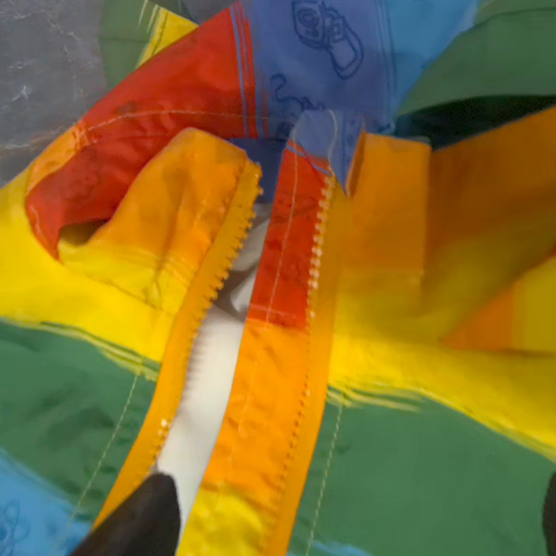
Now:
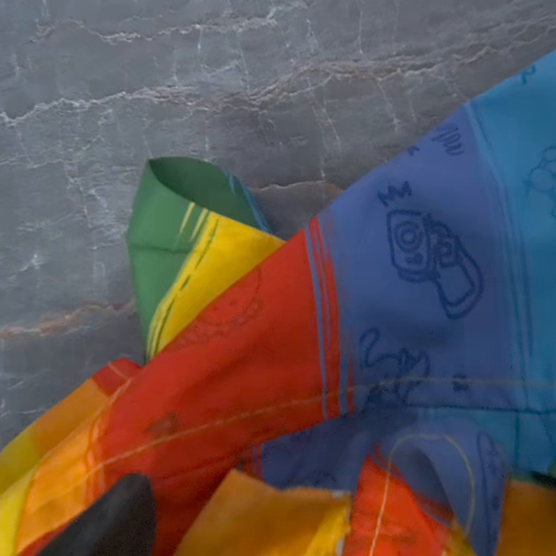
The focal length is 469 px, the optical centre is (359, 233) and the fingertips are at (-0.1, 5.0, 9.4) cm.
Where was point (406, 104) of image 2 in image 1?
out of view
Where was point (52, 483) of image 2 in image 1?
[51, 154]
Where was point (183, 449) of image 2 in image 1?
[140, 125]
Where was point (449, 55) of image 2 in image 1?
out of view
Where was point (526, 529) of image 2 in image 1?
[367, 162]
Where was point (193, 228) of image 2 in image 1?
[148, 21]
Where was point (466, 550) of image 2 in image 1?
[337, 184]
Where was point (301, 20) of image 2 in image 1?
out of view
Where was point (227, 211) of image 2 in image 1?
[174, 10]
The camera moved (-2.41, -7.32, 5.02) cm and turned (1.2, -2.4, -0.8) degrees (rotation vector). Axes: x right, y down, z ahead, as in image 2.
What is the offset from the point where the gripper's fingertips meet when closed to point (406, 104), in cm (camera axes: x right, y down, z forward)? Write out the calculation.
Same point in image 1: out of view, so can't triangulate
Estimated depth ~ 16.5 cm
Right of the camera ~ 1.7 cm
Down from the camera ~ -4.2 cm
Offset = (right, down, depth) - fingertips = (1.7, -4.2, 16.5) - (-0.1, 5.0, 9.4) = (1.8, -9.2, 7.1) cm
If I closed now, would that point be between the fingertips? no
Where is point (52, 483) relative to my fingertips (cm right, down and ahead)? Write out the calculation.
Same point in image 1: (51, 154)
Lens distortion: small
Without the rotation = (51, 154) rotated by (-1.2, 2.4, 0.8) degrees = (80, 162)
Shift in y = 162 - 483 = -321 px
Pixels from centre = 162 - 233 = -71 px
Depth = (focal length * move down - pixels from centre * move ahead) / shift = (469 * (-7.32) - (-71) * 5.02) / (-321) = (-3433.08 - (-356.42)) / (-321) = -3076.66 / (-321) = 9.6 cm
Right of the camera ~ -6.3 cm
Down from the camera ~ 4.8 cm
Offset = (right, down, depth) - fingertips = (-6.3, 4.8, 9.6) - (-0.1, 5.0, 9.4) = (-6.2, -0.2, 0.2) cm
If I closed now, would that point be between the fingertips? no
